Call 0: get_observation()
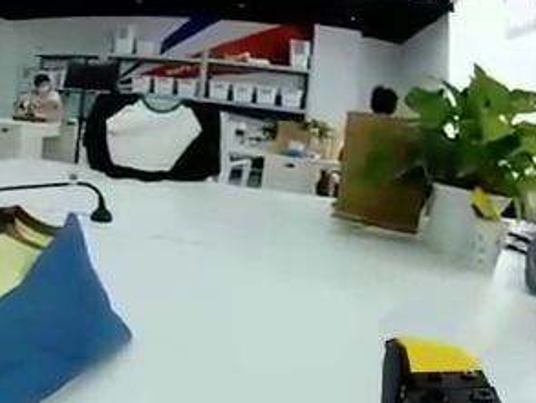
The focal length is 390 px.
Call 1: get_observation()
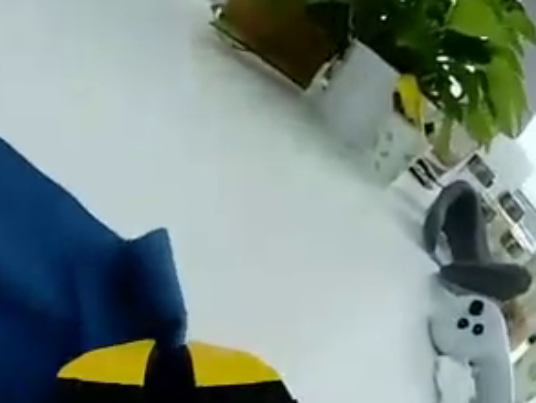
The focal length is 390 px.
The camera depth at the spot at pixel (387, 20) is 46cm.
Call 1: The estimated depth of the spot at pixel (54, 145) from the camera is 18cm.
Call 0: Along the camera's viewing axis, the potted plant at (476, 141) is 62cm out.
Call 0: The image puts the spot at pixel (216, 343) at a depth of 32cm.
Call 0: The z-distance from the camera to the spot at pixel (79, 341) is 25cm.
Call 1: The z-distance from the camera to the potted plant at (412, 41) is 43cm.
